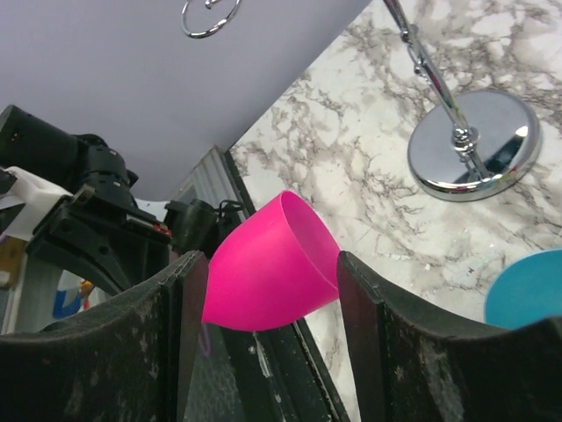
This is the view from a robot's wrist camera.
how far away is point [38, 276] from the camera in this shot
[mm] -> 2585 mm.
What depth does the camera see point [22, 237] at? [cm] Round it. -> 28 cm.
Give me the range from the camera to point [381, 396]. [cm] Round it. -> 8 cm.
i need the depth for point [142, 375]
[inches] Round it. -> 3 in.
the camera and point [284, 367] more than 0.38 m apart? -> Yes.
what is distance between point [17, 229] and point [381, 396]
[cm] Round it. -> 31 cm.
